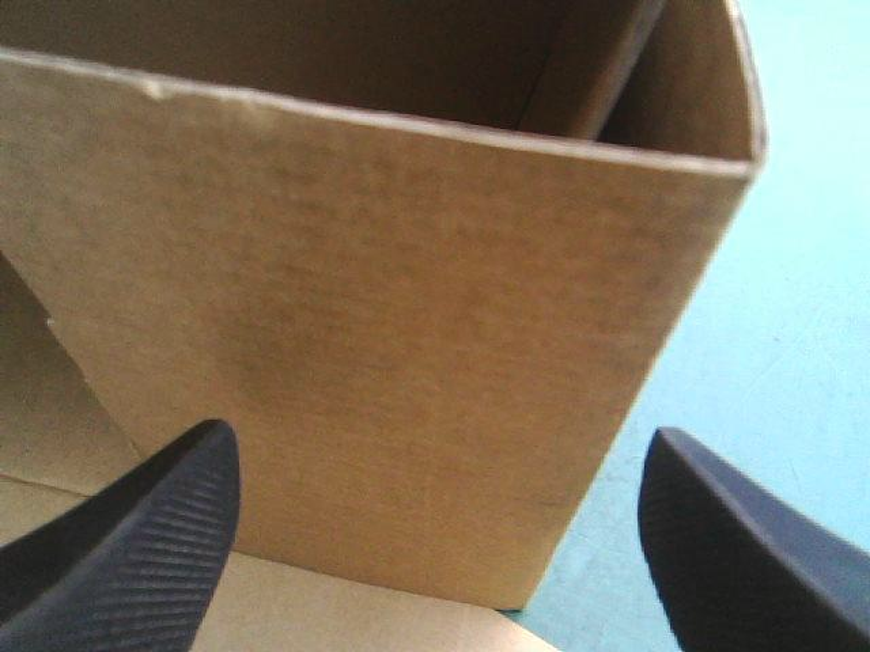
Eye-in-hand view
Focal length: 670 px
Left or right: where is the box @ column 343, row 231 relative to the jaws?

left

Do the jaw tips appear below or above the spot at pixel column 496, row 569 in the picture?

above

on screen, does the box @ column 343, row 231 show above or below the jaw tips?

above

